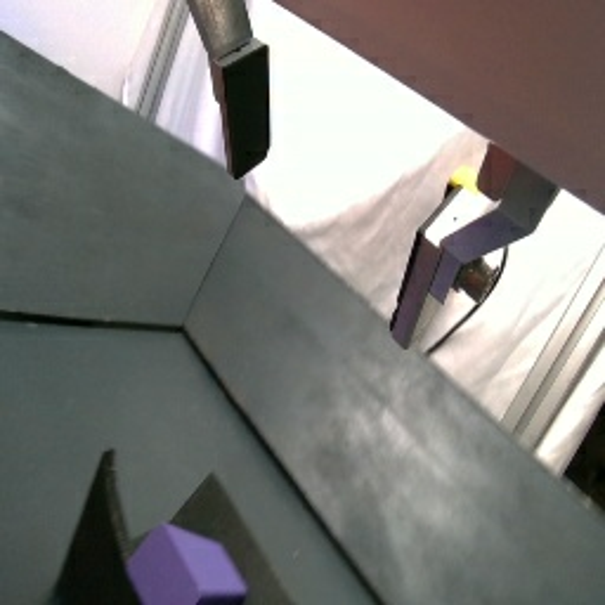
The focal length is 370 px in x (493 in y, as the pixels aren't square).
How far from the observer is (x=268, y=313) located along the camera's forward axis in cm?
50.0

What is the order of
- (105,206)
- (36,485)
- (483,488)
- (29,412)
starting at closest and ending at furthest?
(36,485) → (29,412) → (483,488) → (105,206)

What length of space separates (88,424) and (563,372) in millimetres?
501

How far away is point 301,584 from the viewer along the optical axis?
0.31 m

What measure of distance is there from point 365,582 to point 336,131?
0.52 m

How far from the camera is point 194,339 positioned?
0.48 m

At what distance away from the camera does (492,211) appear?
12.2 cm

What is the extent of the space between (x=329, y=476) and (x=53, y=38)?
90.0 cm

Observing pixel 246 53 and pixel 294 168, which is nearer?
pixel 246 53

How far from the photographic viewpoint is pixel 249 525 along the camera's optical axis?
12.68 inches

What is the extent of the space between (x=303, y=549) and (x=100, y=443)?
190mm

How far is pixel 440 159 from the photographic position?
21.29 inches

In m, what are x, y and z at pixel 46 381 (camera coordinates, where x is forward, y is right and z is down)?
(0.309, -0.210, 0.049)

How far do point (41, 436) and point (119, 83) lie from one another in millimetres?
857

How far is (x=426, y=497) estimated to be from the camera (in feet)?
1.24

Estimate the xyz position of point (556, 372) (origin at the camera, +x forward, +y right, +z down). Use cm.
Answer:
(43.6, 31.1, 6.0)

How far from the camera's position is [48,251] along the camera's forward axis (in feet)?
1.19

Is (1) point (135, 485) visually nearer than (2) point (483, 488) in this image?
Yes

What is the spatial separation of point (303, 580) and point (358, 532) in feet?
0.24

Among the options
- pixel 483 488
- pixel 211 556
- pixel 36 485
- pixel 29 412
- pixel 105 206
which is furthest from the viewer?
pixel 105 206

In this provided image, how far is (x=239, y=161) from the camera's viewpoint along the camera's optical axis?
0.649ft

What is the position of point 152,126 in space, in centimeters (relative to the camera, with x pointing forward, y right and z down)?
(48.4, -18.8, -17.6)

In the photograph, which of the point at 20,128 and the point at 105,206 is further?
the point at 105,206
